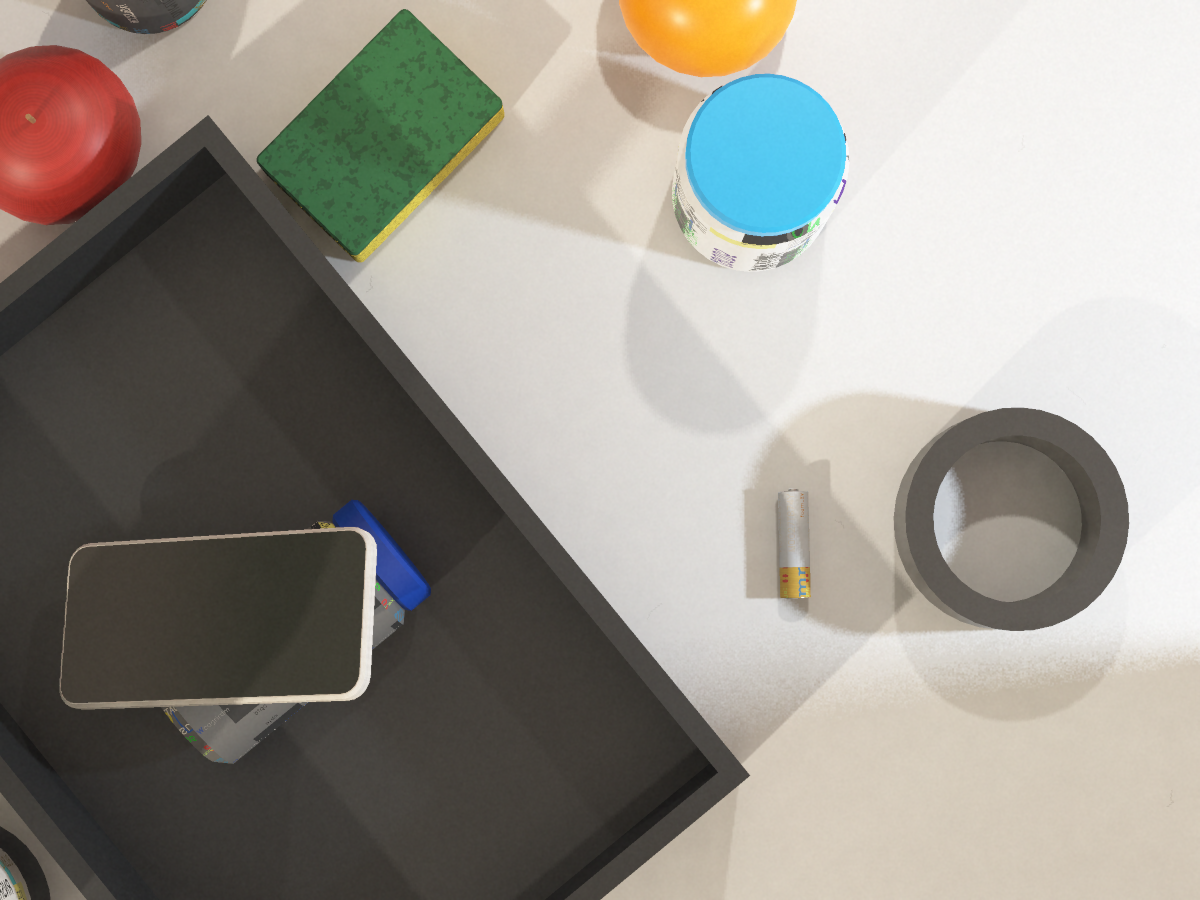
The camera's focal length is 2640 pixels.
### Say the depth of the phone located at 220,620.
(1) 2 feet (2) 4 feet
2

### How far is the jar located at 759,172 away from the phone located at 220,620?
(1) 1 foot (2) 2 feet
1

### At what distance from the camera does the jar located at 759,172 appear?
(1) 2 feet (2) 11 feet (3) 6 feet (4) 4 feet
4

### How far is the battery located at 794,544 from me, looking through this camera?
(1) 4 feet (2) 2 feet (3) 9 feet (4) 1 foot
1

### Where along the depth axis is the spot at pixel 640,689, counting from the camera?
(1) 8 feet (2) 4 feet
2

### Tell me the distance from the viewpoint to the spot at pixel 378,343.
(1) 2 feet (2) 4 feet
2

